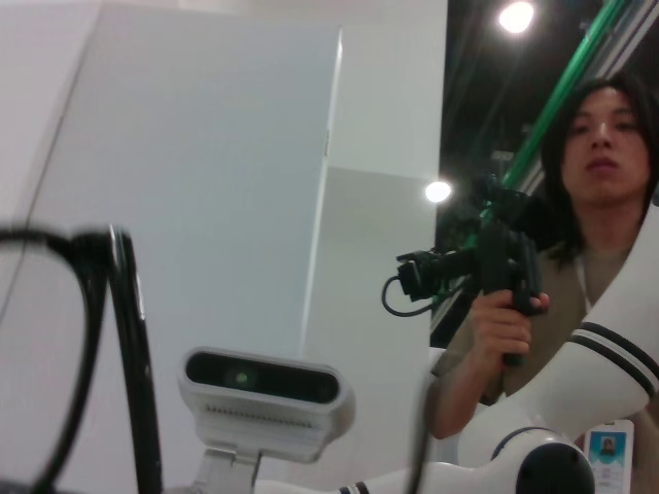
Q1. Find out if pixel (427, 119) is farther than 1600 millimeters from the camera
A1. Yes

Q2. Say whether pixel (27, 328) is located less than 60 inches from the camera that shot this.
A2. Yes

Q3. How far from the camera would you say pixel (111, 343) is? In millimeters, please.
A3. 790 millimeters

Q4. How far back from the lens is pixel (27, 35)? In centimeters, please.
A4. 81.8 centimeters

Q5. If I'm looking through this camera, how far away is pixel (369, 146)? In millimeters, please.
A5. 2020 millimeters

